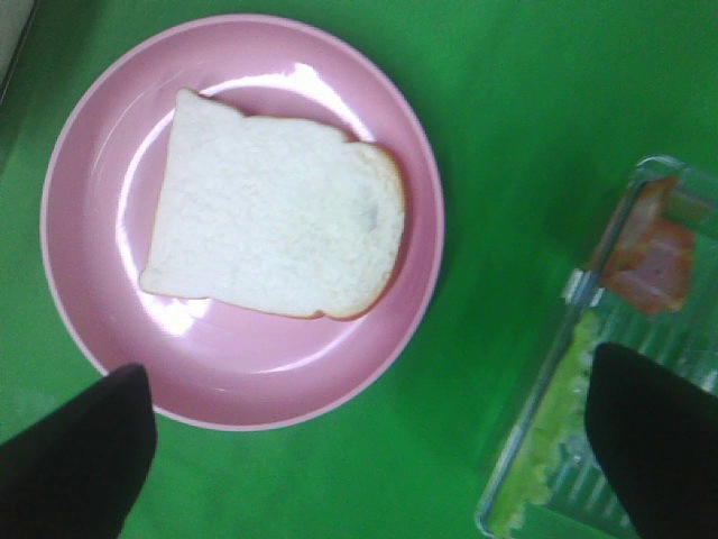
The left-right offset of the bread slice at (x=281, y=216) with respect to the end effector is 1.4 inches to the left.
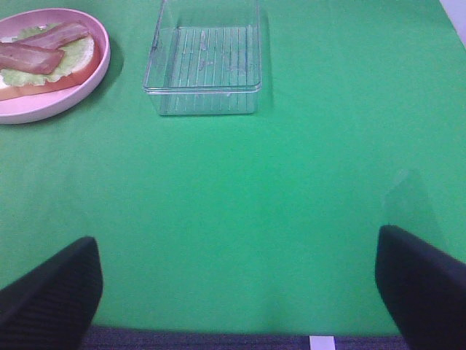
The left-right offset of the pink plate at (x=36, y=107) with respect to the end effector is 9.2 inches to the left.
